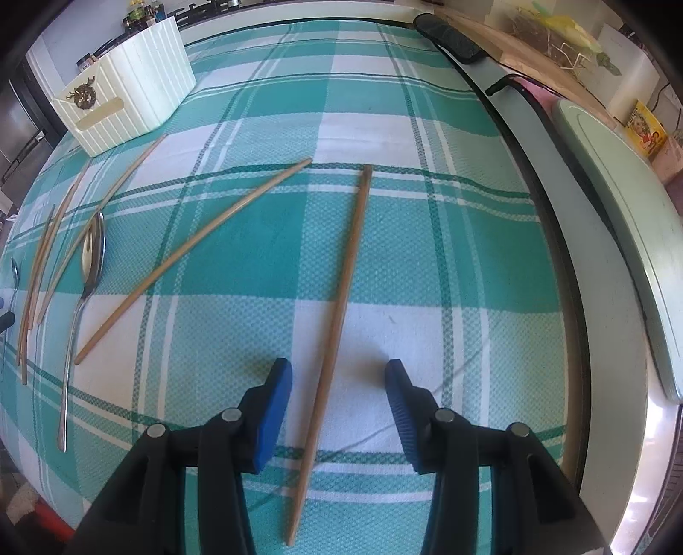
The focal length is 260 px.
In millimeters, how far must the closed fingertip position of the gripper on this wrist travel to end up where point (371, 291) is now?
43

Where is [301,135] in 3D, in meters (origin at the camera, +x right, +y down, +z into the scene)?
(-0.028, -0.127, 0.179)

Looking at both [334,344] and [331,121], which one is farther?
[331,121]

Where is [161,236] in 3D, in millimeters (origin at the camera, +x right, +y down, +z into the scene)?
(-124, -42, 152)

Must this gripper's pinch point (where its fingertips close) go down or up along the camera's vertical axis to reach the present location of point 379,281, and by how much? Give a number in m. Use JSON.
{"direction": "up", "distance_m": 0.044}

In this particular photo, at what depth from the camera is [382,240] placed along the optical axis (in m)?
0.147

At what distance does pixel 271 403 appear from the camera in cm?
8.5

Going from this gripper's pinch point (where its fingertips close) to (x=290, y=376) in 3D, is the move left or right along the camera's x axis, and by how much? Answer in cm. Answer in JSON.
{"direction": "left", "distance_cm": 2.3}

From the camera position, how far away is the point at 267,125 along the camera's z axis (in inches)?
7.33

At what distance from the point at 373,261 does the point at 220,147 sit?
16.2 centimetres

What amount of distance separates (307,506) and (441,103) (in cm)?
34.2

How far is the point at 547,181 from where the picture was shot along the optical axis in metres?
0.140

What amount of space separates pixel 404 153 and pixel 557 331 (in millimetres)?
168

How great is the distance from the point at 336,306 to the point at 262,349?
0.044 metres

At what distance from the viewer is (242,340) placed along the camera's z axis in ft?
0.424

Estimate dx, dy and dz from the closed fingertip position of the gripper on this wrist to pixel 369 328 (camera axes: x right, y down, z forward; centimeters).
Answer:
(1.5, -2.0, 0.2)

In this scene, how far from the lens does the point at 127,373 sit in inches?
4.80

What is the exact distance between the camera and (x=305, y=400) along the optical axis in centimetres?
12.0

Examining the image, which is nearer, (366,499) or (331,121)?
(366,499)

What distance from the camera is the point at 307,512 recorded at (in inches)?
3.90

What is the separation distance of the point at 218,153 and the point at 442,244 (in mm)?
184

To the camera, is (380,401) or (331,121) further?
(331,121)

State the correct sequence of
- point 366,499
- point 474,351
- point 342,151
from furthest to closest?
1. point 342,151
2. point 474,351
3. point 366,499

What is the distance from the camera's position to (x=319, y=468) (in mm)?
108

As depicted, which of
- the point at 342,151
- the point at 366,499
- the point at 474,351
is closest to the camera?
the point at 366,499

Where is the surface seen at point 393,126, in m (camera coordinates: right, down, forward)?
(0.047, -0.142, 0.183)

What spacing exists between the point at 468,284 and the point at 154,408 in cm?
19.8
